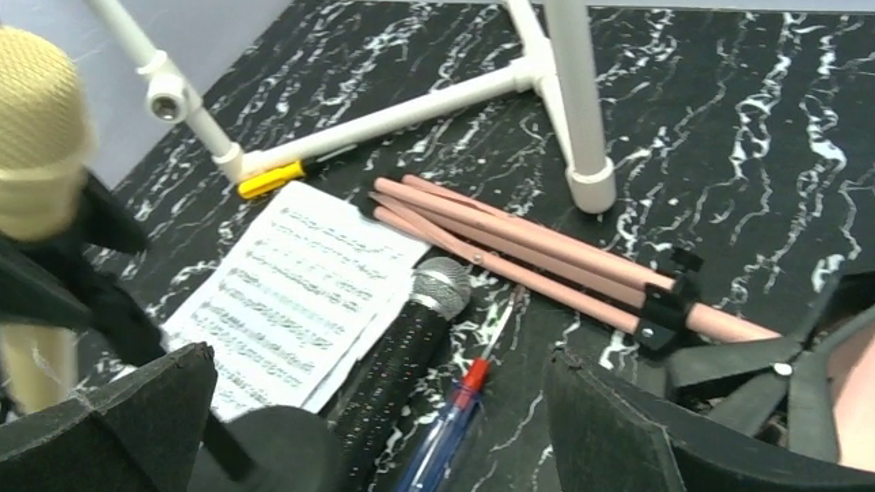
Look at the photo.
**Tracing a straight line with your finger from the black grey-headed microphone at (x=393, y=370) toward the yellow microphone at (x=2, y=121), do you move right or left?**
left

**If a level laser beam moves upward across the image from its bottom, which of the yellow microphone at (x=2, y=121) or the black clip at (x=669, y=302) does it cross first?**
the black clip

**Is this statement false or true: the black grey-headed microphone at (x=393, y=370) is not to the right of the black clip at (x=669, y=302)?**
true

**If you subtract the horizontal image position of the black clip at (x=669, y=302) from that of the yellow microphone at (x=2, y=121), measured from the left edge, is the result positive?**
no

